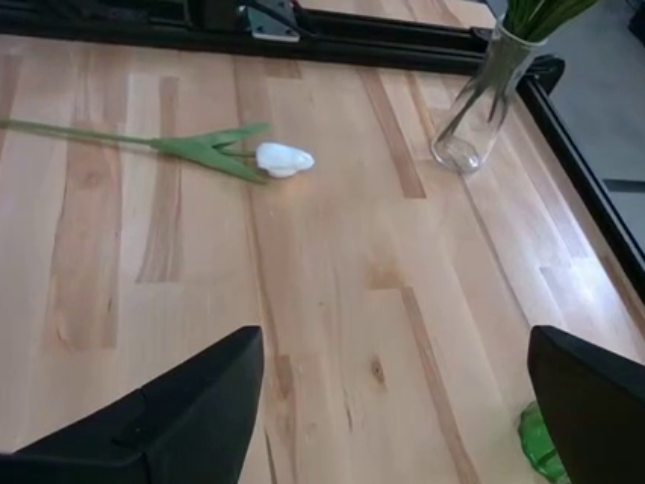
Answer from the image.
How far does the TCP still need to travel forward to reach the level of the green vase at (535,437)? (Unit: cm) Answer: Approximately 18.2 centimeters.
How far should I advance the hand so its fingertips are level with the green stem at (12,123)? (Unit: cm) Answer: 31.6 centimeters in the pointing direction.
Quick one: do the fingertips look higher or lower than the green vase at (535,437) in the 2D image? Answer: The fingertips are higher in the 2D image.
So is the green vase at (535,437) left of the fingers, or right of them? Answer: I'd say right.
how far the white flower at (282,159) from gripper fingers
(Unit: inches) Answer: 13.4 inches in a straight line.
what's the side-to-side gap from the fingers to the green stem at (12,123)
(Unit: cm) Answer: I'd say 29.5 centimeters left.
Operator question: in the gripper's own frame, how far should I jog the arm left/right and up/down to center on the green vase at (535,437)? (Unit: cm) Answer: Go 11.0 centimeters right and 17.6 centimeters down.
